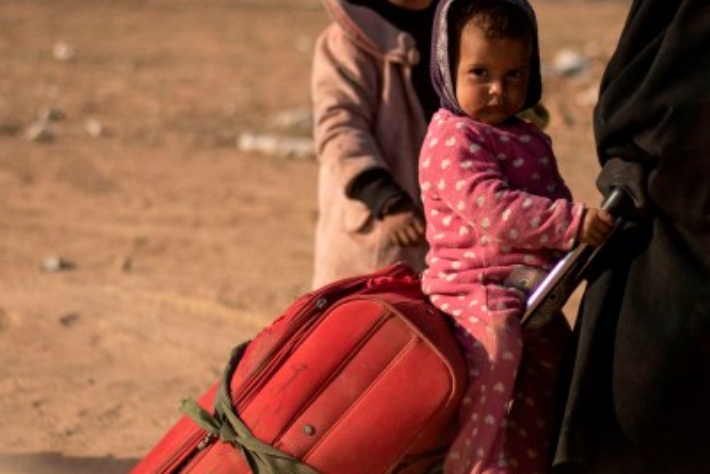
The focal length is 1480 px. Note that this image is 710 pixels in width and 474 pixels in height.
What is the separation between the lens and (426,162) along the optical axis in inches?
123

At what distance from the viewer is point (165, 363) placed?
5.94 metres

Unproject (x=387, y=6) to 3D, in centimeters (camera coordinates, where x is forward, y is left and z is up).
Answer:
(435, -10, 68)

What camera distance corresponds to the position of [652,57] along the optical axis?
288 centimetres

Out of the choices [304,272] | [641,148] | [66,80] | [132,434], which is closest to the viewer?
[641,148]

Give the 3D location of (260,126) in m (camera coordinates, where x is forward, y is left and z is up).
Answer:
(10.70, 0.69, 0.80)

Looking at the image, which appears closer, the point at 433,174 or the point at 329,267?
the point at 433,174

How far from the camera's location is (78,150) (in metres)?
9.86

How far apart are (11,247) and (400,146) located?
12.1 feet

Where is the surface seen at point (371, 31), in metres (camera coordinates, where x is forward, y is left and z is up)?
(4.25, -0.05, 0.59)

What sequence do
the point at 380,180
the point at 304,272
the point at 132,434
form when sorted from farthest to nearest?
1. the point at 304,272
2. the point at 132,434
3. the point at 380,180

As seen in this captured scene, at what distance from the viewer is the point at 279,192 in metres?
8.73

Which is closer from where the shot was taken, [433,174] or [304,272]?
[433,174]

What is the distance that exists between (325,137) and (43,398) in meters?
1.93

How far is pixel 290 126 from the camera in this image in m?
10.5

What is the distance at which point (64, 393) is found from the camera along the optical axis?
5.65 metres

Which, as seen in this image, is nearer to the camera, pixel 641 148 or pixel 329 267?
pixel 641 148

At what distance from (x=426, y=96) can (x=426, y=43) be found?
0.53ft

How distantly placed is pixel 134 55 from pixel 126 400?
8.74 m

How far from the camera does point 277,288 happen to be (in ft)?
22.5

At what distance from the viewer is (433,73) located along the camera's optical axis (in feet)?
10.4

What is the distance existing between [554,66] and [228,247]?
5682 millimetres

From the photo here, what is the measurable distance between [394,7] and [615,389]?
175 centimetres
